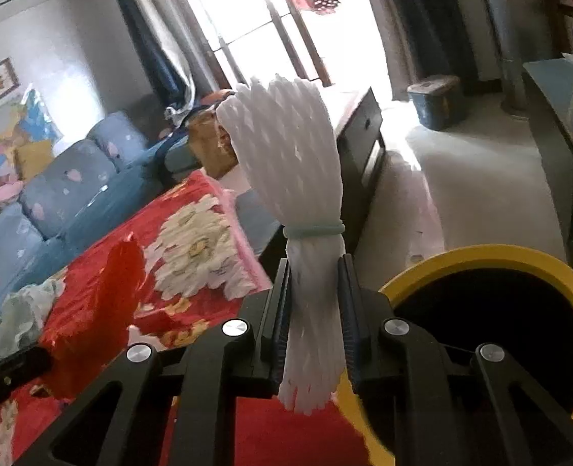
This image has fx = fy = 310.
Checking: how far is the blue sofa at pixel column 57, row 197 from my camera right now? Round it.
The depth is 217 cm.
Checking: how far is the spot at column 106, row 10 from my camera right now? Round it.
The depth is 249 cm.
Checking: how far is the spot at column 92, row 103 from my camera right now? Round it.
The depth is 268 cm.
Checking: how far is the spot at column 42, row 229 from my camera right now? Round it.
The depth is 207 cm.
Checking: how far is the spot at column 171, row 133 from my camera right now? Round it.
The depth is 244 cm.
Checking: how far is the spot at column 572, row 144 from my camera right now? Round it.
The depth is 43 cm.
